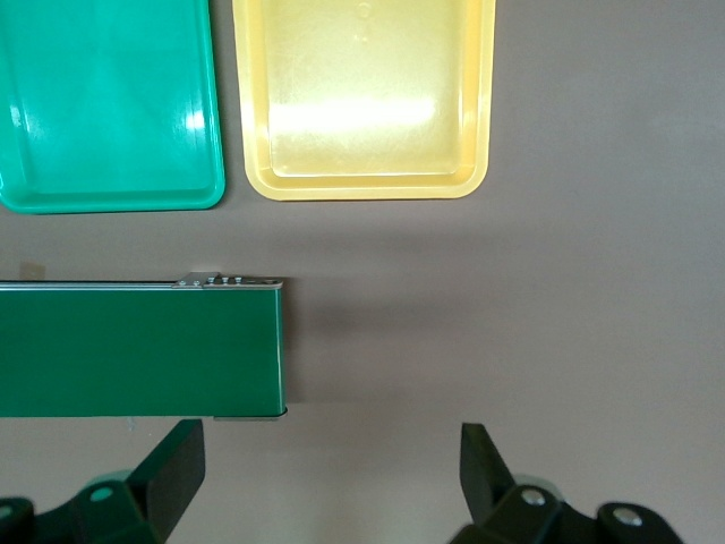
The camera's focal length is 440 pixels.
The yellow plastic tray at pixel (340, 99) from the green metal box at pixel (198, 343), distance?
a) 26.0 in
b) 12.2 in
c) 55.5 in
b
